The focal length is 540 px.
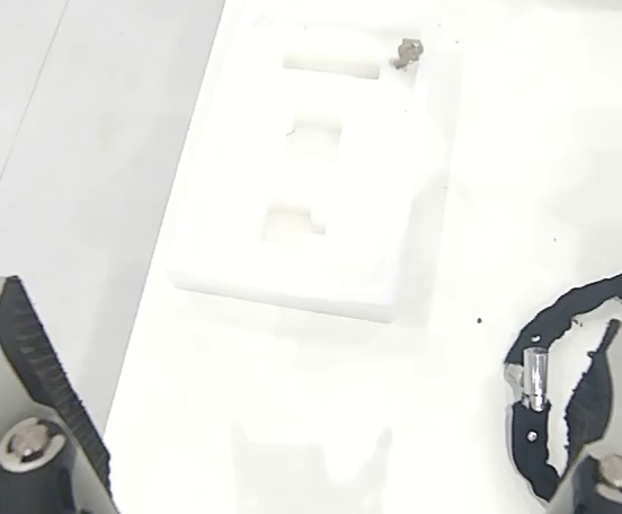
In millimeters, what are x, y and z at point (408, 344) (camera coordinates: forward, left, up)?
(462, -84, -76)

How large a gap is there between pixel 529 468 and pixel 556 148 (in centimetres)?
30.4

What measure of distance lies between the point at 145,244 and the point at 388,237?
0.824 metres

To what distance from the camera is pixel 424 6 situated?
59.7 cm

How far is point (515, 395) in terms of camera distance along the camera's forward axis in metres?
0.439

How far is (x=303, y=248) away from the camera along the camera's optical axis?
1.523 feet

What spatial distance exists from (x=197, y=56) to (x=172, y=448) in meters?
1.139

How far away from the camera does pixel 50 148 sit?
130.5cm

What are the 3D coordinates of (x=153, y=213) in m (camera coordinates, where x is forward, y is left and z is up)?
(1.224, 0.351, 0.096)

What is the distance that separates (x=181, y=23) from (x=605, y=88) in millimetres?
1143

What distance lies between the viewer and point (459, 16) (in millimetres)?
589

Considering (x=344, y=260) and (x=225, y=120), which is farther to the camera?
(x=225, y=120)

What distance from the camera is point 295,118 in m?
0.523

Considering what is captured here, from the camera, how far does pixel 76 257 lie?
120.1cm

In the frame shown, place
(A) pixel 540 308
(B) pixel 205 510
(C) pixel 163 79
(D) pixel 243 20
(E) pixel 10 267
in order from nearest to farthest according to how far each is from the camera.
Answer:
(B) pixel 205 510, (A) pixel 540 308, (D) pixel 243 20, (E) pixel 10 267, (C) pixel 163 79

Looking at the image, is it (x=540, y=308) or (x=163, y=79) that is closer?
(x=540, y=308)

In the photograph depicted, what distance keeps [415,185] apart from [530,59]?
192 millimetres

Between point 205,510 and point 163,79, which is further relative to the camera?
point 163,79

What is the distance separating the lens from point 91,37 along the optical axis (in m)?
1.411

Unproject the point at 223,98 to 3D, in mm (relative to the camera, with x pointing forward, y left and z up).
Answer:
(531, 84, 151)

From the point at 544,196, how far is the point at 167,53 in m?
1.135

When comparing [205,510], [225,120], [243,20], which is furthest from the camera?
[243,20]

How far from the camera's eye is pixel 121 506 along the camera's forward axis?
1.413 ft
